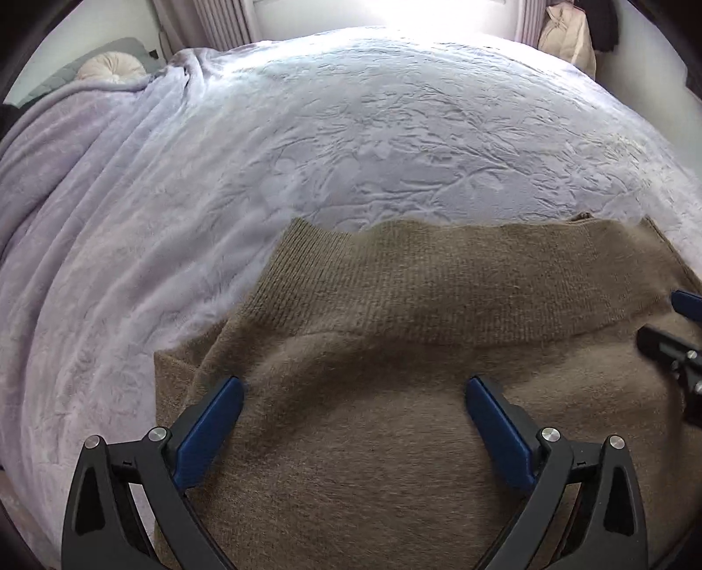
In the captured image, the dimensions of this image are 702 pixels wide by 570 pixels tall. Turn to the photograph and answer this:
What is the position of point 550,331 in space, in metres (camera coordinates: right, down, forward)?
(0.095, 0.017, 0.104)

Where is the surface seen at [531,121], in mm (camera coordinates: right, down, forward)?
(219, -216, 224)

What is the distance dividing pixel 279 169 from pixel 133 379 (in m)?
0.196

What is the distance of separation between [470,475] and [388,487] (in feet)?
0.097

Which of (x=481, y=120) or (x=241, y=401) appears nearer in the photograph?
(x=241, y=401)

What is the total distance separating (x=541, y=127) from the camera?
217 millimetres

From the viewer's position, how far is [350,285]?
12.2 cm

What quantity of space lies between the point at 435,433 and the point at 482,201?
0.503ft

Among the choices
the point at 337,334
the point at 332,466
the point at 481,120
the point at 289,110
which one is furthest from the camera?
the point at 289,110

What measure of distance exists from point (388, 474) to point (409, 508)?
0.61 inches

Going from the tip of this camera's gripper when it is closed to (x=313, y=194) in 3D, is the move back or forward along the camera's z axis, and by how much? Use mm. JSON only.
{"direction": "forward", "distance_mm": 51}

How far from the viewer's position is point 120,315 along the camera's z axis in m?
0.148

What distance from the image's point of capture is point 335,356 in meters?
0.103

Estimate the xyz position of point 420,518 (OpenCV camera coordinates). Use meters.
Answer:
(0.023, 0.075, 0.066)

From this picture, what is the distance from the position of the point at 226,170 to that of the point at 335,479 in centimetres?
26.3

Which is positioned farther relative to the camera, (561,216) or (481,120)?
(481,120)

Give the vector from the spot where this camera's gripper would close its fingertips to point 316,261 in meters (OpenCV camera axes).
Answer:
(-0.018, -0.053, 0.003)

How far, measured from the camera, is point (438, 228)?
0.458ft

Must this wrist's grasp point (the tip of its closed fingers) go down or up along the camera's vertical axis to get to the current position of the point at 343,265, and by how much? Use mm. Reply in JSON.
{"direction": "up", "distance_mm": 50}

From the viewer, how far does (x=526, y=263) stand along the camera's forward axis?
0.121m

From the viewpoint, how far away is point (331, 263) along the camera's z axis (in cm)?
13.2

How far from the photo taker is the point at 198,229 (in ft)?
0.597

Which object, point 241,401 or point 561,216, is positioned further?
point 561,216

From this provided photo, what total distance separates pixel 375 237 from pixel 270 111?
29.2cm

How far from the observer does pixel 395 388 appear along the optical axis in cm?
10.4

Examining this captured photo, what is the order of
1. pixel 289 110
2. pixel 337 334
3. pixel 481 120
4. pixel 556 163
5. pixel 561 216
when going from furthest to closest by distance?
pixel 289 110
pixel 481 120
pixel 556 163
pixel 561 216
pixel 337 334

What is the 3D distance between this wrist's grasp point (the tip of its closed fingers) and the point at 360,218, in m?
0.091
